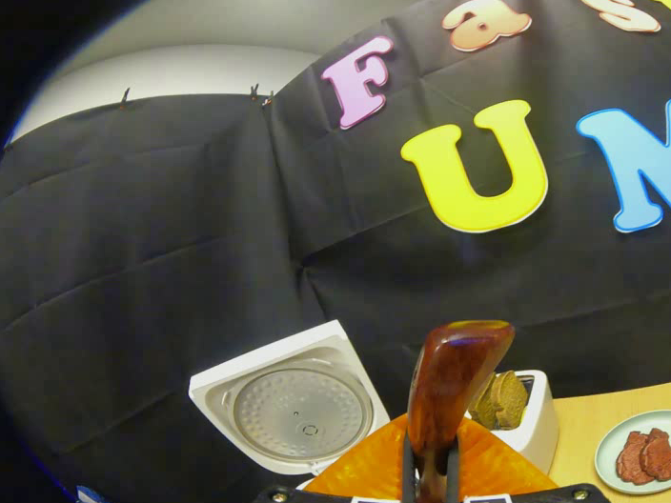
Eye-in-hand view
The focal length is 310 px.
sensor-to-surface at column 352, row 166 distance (cm) = 89.0
nearer item, the surface at column 285, row 239 vs the surface at column 471, row 468 = surface at column 471, row 468
the surface at column 406, row 380 depth estimate (cm) = 88.4
